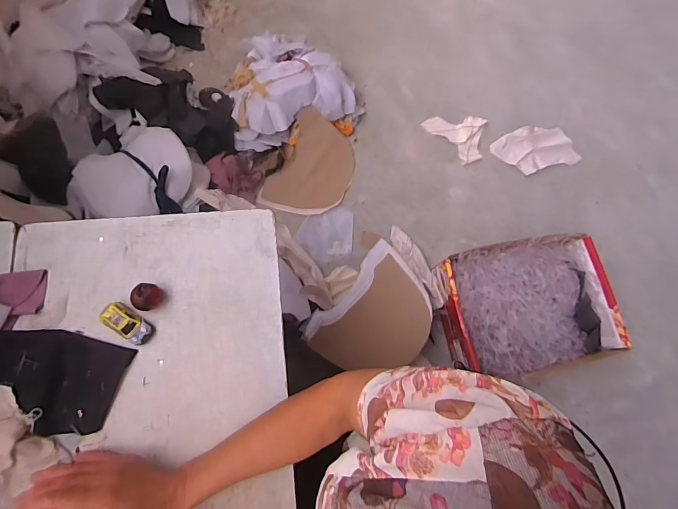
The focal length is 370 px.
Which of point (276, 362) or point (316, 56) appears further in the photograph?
point (316, 56)

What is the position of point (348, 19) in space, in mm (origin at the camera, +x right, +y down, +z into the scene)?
(30, -739, 1167)

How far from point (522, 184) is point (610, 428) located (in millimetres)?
675

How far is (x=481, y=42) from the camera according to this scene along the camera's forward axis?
3.859ft

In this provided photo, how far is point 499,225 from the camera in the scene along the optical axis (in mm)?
1025

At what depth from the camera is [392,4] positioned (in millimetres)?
1190

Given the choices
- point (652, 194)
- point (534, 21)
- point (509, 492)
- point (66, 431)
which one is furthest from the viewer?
point (534, 21)

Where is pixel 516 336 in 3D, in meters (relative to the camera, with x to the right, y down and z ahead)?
(0.394, 0.182, 0.826)

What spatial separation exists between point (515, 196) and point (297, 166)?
0.629 meters

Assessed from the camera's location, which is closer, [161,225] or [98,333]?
[98,333]

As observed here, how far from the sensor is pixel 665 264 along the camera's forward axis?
1.023 meters

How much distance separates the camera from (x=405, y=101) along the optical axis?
3.612ft

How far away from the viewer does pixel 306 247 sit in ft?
3.201

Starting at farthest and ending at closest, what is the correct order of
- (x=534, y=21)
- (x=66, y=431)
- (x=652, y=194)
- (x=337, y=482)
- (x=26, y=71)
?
(x=534, y=21) → (x=652, y=194) → (x=26, y=71) → (x=66, y=431) → (x=337, y=482)

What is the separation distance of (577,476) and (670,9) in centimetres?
173.7

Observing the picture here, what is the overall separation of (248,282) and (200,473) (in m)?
0.223

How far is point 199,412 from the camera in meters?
0.448

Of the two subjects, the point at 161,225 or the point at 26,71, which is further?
the point at 26,71

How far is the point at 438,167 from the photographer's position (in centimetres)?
107.1

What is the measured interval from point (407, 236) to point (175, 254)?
63.0 cm

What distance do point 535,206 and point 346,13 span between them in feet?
2.738

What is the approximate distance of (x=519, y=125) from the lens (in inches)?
43.94

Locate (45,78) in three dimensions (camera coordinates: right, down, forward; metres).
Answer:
(-0.683, -0.410, 0.863)
